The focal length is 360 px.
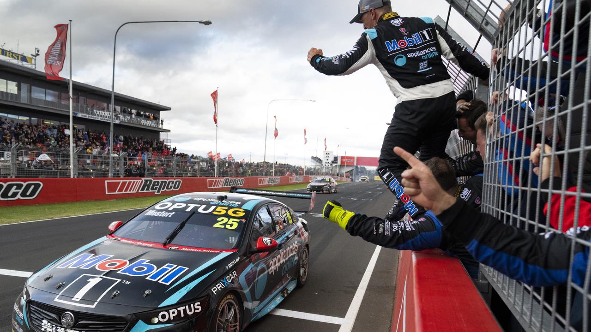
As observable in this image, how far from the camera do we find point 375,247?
8.81 meters

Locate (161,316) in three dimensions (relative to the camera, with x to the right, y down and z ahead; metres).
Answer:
(-1.01, 1.14, 2.72)

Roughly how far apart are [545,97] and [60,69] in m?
19.4

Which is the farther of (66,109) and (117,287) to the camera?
(66,109)

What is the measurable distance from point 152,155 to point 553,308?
90.4 feet

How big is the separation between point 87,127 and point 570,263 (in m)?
43.7

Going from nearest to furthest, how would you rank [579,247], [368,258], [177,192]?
[579,247]
[368,258]
[177,192]

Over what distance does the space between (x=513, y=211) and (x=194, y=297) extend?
2.39 m

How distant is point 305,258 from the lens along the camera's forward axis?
225 inches

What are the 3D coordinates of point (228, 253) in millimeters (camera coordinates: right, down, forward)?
(-680, 890, 3654)

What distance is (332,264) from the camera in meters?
6.96

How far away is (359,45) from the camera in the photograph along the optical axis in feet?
9.14

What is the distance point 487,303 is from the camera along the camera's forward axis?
2623mm

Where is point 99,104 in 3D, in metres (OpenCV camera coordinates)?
(-21.80, -6.84, 40.06)

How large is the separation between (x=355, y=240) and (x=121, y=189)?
12.1m

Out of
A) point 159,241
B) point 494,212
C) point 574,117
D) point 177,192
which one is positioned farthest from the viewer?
point 177,192

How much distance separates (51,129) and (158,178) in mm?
19567

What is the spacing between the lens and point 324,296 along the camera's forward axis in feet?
17.0

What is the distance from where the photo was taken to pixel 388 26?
9.22 ft

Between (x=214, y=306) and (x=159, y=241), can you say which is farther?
(x=159, y=241)

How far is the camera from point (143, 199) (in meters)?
16.8

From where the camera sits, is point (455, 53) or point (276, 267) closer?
point (455, 53)

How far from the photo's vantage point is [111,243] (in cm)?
392
